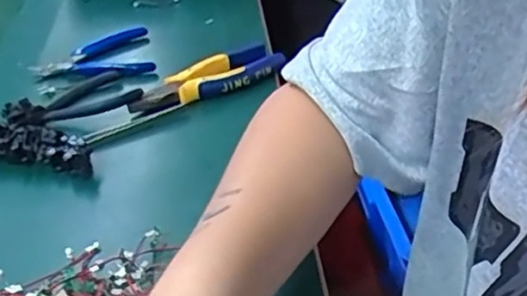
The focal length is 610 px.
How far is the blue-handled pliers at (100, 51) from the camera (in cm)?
65.2
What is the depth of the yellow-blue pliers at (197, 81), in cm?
59.1
